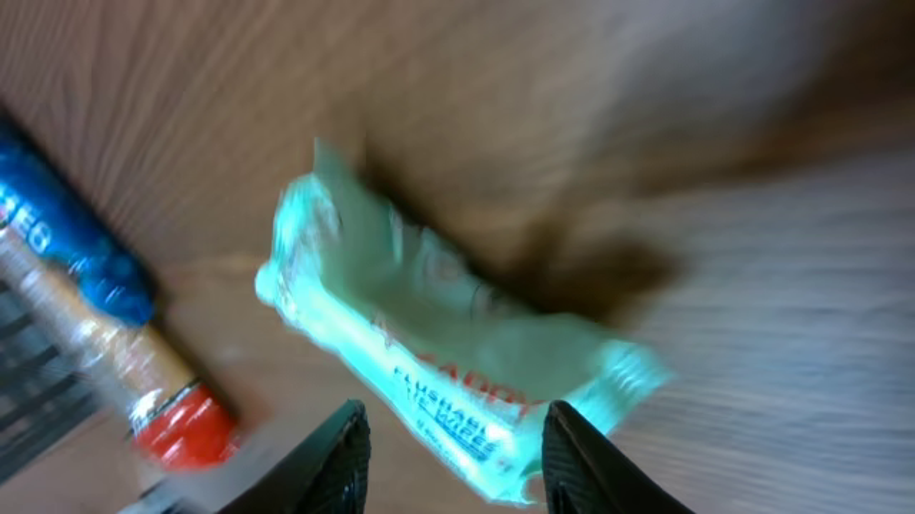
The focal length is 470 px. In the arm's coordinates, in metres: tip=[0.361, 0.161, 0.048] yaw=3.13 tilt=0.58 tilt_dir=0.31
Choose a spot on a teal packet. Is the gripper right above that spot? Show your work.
Teal packet: at (468, 361)
Going straight down, the gripper lands at: (558, 281)
Error right in the picture ≈ -0.009 m
Error up in the picture ≈ -0.007 m
Picture right, in the arm's axes = (cos(yaw), sin(yaw)) = (cos(3.13), sin(3.13)) = (-1.000, 0.012)
Picture up, in the arm's axes = (-sin(yaw), cos(yaw)) = (-0.012, -1.000)
Move = error right · picture right + error up · picture up = -0.009 · (-1.000, 0.012) + (-0.007) · (-0.012, -1.000) = (0.009, 0.007) m
Goal = tip + move = (0.361, 0.161) + (0.009, 0.007) = (0.370, 0.168) m
Length of the move = √(0.009² + 0.007²) = 0.011 m
Lined up (within 0.02 m)? 0.011 < 0.02, so yes
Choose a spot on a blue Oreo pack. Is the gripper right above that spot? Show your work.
Blue Oreo pack: at (43, 209)
Going straight down, the gripper lands at: (558, 281)
Error right in the picture ≈ -0.342 m
Error up in the picture ≈ -0.066 m (as if seen from straight overhead; perspective puts the point's pixel above the landing spot)
Picture right, in the arm's axes = (cos(yaw), sin(yaw)) = (cos(3.13), sin(3.13)) = (-1.000, 0.012)
Picture up, in the arm's axes = (-sin(yaw), cos(yaw)) = (-0.012, -1.000)
Move = error right · picture right + error up · picture up = -0.342 · (-1.000, 0.012) + (-0.066) · (-0.012, -1.000) = (0.343, 0.062) m
Goal = tip + move = (0.361, 0.161) + (0.343, 0.062) = (0.704, 0.223) m
Length of the move = √(0.343² + 0.062²) = 0.349 m
Lined up (within 0.02 m)? 0.349 ≥ 0.02, so no
